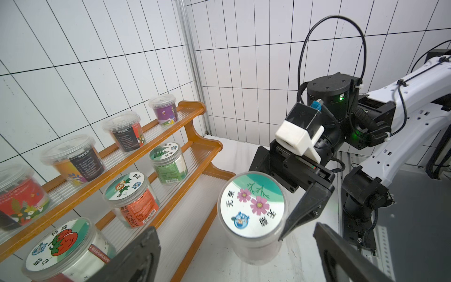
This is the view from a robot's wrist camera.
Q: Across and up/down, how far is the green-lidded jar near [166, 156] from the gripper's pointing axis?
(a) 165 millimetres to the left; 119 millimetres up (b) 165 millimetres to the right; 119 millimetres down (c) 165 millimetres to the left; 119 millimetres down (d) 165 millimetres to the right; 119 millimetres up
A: (c)
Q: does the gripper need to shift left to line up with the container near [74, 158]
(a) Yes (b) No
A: (a)
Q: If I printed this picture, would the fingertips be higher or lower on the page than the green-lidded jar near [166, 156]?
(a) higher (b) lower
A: (b)
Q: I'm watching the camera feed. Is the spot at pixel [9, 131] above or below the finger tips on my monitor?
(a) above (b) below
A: (a)
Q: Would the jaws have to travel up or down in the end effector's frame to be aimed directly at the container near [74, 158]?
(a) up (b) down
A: (b)
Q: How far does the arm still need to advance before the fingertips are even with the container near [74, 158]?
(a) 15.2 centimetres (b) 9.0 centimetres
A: (a)
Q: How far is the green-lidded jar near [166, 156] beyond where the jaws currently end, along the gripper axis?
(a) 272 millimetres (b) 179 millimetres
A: (a)
